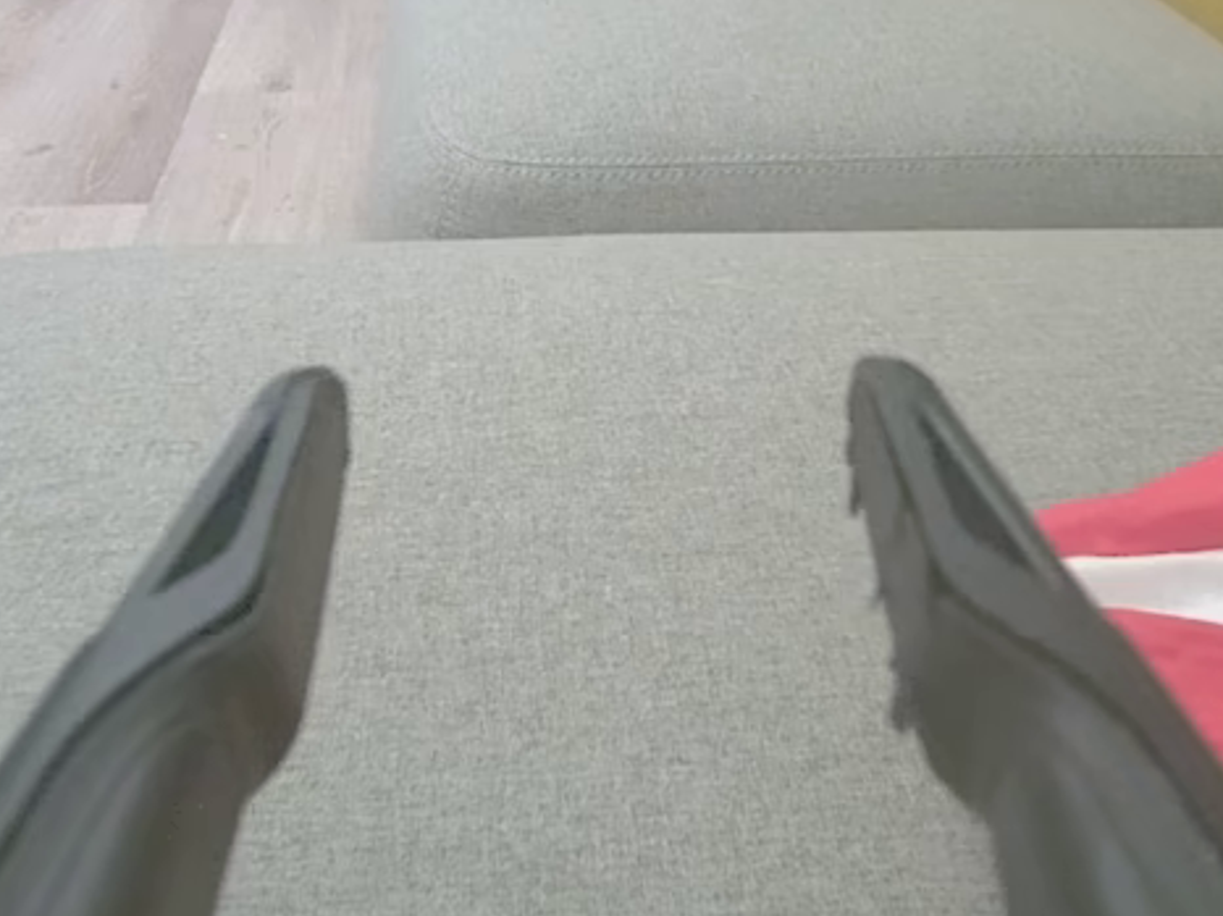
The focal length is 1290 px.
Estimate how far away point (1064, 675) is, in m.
0.07
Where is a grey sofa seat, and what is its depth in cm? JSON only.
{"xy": [746, 30], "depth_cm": 76.5}
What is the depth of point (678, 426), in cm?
39.6
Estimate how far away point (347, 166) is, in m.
1.42
